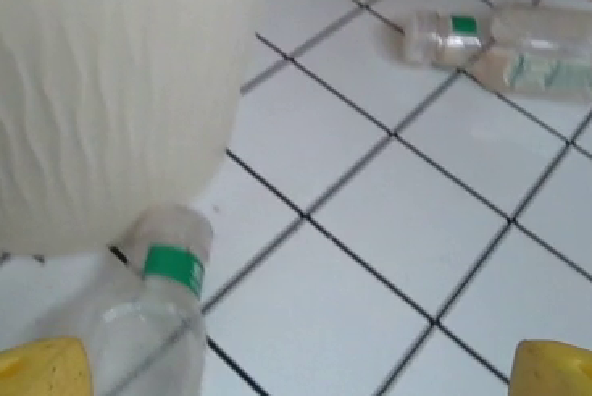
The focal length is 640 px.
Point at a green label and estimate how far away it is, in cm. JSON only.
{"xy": [176, 264], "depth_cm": 31.9}
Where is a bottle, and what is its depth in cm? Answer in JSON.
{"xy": [539, 52], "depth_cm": 46.8}
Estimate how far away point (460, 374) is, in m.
0.354
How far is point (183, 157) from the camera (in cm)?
33.9
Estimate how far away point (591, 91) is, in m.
0.495
